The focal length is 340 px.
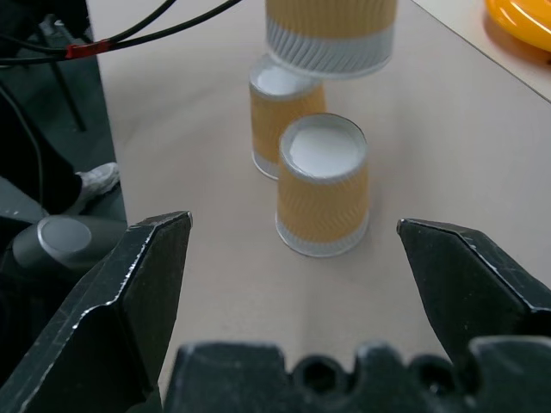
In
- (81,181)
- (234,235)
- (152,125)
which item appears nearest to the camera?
(234,235)

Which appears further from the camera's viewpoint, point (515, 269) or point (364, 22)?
point (364, 22)

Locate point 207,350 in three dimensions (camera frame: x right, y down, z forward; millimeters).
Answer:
(-10, 22, 51)

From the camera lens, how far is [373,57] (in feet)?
0.573

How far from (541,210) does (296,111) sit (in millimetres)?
199

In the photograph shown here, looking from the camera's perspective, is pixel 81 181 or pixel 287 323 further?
pixel 81 181

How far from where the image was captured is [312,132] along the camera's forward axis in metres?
0.213

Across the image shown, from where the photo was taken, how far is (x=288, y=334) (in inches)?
8.77

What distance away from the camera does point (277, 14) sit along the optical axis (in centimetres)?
17.0

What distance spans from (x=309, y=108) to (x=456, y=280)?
19.1 centimetres

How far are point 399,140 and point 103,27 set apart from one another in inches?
16.76

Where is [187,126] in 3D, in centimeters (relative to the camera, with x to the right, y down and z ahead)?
(-8.4, -8.0, 34.1)

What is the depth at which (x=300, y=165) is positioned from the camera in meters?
0.199

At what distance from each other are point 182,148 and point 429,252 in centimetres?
27.8

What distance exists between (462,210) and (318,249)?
0.118 m

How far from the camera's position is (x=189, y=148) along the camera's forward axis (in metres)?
0.324

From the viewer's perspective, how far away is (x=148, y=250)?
0.068 metres

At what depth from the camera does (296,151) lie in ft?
0.676

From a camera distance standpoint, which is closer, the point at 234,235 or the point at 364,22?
the point at 364,22

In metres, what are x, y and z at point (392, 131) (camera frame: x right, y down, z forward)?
(0.112, -0.068, 0.311)

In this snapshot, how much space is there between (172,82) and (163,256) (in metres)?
0.354

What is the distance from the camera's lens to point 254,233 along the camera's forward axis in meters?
0.267

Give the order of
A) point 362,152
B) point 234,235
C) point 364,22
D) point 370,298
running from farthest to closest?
point 234,235 > point 370,298 > point 362,152 > point 364,22
